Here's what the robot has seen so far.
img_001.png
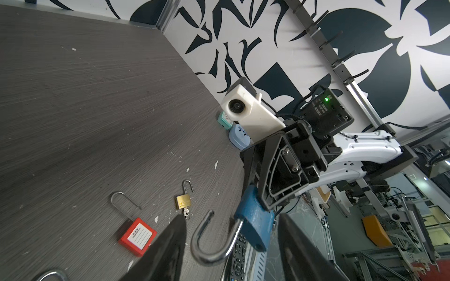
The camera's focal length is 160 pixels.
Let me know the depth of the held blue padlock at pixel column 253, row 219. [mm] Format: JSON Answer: {"answer_mm": 124}
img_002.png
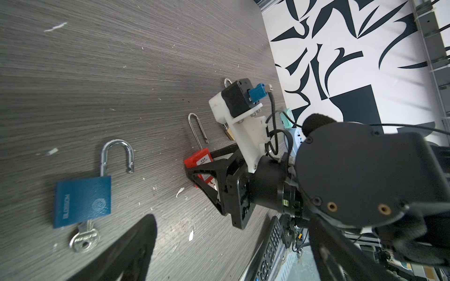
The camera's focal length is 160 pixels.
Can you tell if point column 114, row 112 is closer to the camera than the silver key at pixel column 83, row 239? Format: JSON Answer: {"answer": false}
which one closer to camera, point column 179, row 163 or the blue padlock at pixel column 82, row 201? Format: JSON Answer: {"answer": "blue padlock at pixel column 82, row 201"}
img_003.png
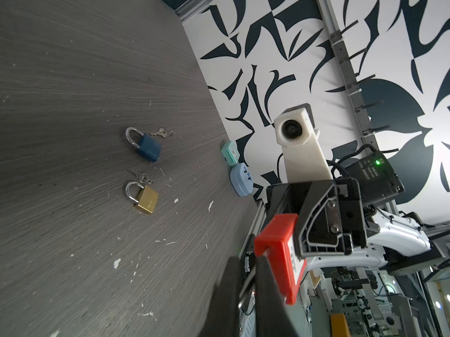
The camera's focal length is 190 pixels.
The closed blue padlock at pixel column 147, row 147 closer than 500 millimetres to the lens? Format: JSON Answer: {"answer": true}
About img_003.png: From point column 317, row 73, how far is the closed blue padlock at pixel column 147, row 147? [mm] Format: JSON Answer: {"answer_mm": 586}
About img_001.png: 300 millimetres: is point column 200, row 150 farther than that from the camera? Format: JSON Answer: {"answer": true}
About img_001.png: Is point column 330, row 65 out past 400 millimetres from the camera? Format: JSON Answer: {"answer": true}
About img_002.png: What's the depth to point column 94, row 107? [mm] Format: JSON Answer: {"answer_mm": 168}
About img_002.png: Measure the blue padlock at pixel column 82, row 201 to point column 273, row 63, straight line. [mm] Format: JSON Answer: {"answer_mm": 717}
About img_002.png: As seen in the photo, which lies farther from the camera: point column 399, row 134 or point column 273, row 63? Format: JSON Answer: {"answer": "point column 273, row 63"}
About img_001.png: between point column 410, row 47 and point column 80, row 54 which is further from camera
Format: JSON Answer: {"answer": "point column 410, row 47"}
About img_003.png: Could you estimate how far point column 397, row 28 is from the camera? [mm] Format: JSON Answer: {"answer_mm": 494}
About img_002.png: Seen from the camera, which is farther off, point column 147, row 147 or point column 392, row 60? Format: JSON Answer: {"answer": "point column 392, row 60"}
